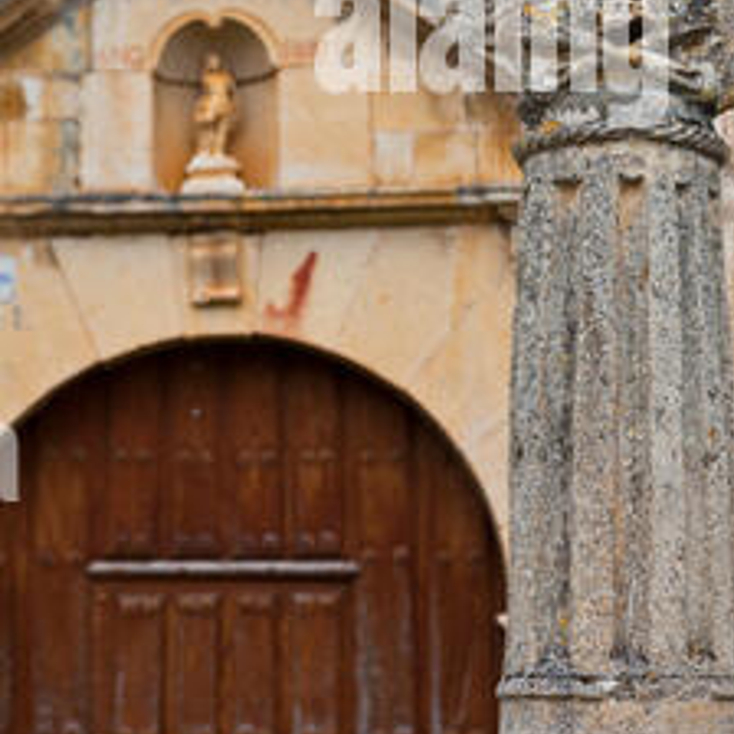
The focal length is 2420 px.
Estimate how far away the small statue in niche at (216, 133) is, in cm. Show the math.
Opposite edges: (215, 54), (212, 195)
Actual span ≈ 38.2 cm
Apparent span = sqrt((215 - 212)^2 + (195 - 54)^2) = 141 px
Depth = focal length * actual span / apparent span = 2420 * 38.2 / 141 = 655.6 cm
